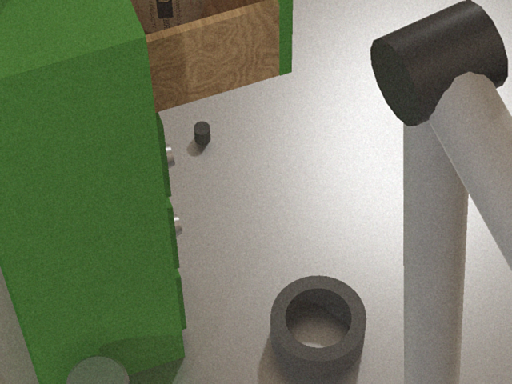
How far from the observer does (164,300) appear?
154.5 centimetres

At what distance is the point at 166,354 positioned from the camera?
165.4cm

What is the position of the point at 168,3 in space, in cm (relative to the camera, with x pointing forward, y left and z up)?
(130.8, 8.0, 17.1)

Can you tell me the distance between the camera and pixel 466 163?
3.499 feet

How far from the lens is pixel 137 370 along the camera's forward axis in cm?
165.9

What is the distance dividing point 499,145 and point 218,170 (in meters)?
0.787

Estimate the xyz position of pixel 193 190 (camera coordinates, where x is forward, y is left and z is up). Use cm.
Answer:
(179.6, 7.8, 0.2)

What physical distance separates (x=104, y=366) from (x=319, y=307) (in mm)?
297

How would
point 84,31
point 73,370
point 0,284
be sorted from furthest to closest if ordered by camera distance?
point 0,284 > point 73,370 > point 84,31

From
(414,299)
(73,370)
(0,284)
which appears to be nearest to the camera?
(414,299)

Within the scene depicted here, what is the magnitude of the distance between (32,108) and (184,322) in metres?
0.524

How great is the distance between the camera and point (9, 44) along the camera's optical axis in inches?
45.92

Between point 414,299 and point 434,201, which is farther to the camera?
point 414,299

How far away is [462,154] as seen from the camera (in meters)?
1.068

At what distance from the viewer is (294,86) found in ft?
6.167

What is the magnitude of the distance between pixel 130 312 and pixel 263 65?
0.367 meters

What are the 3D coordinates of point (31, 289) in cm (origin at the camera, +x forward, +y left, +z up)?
(142.9, 22.3, -9.6)

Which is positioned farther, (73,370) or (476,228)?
(476,228)

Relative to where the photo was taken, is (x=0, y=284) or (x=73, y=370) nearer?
(x=73, y=370)

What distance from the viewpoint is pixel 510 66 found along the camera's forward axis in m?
1.894

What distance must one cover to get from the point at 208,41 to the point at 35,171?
0.191 m

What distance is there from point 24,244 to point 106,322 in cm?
21.2

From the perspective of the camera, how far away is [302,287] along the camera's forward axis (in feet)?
5.470
